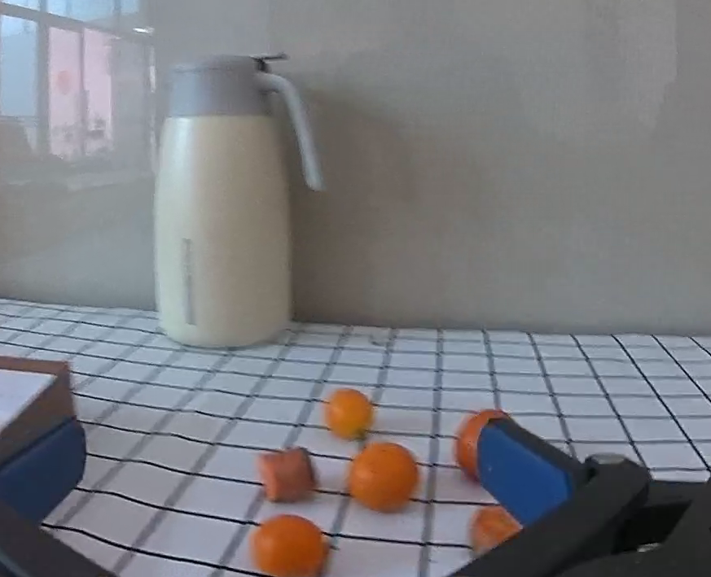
The distance from the camera to the grey lid @ (x=217, y=90) is 52 centimeters.
The spot at pixel (x=401, y=496) lies at roughly 31 centimeters from the camera.
Looking at the spot at pixel (x=537, y=24) and the spot at pixel (x=25, y=82), what sits nearer the lens is the spot at pixel (x=537, y=24).
